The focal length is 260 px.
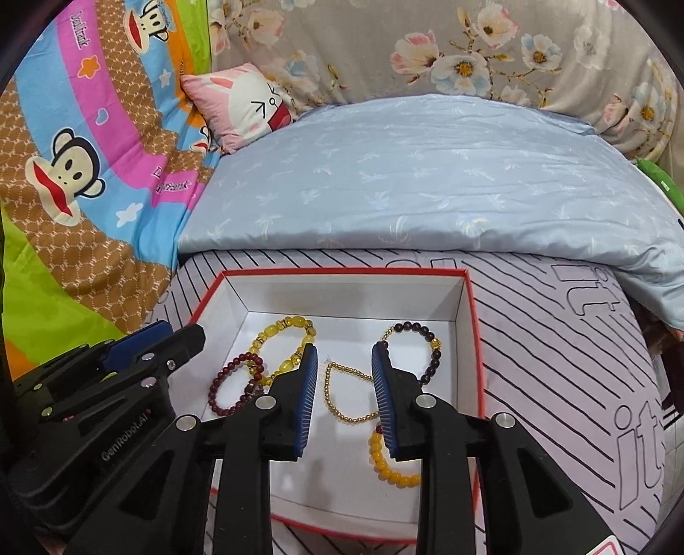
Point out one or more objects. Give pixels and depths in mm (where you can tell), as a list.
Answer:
- red-edged white box (342, 295): 234 mm
- gold chain (342, 393)

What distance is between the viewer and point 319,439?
0.597ft

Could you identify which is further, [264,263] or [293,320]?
[264,263]

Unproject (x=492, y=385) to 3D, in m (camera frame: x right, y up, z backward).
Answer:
(0.121, -0.079, -0.180)

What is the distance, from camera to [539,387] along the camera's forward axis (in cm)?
16.5

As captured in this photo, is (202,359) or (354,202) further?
(354,202)

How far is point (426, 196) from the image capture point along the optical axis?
1.069 feet

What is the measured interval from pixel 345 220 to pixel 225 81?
76.6 centimetres

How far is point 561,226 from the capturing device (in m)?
0.24

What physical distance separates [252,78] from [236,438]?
3.455 feet

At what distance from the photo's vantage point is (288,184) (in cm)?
42.8

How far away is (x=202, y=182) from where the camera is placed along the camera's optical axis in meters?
0.52

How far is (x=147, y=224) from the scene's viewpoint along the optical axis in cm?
40.2

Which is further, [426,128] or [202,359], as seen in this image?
[426,128]

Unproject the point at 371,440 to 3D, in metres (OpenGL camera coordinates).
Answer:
(0.021, -0.113, -0.172)

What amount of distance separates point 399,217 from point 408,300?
0.12 m

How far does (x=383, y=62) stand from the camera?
67.8cm

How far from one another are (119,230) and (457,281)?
537mm
